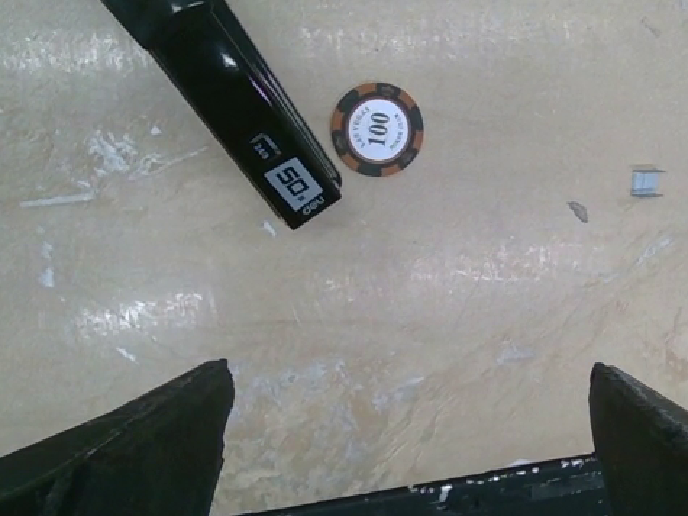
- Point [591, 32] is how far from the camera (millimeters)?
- 270 millimeters
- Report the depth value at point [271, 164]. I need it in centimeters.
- 23.0 centimeters
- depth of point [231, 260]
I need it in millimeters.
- 280 millimeters
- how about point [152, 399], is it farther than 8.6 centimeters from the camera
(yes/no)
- yes
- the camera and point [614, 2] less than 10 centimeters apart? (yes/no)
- no
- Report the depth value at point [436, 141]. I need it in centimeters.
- 27.6 centimeters
